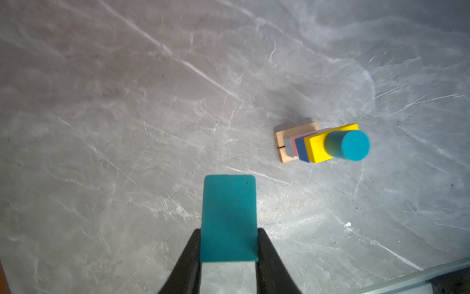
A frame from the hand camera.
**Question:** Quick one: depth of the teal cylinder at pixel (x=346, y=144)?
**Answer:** From where the picture was taken, the teal cylinder at pixel (x=346, y=144) is about 16.7 centimetres away.

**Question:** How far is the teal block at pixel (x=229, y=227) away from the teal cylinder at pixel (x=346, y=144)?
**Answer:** The distance from the teal block at pixel (x=229, y=227) to the teal cylinder at pixel (x=346, y=144) is 15.0 centimetres.

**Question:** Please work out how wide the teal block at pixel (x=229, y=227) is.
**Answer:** The teal block at pixel (x=229, y=227) is roughly 2.9 centimetres across.

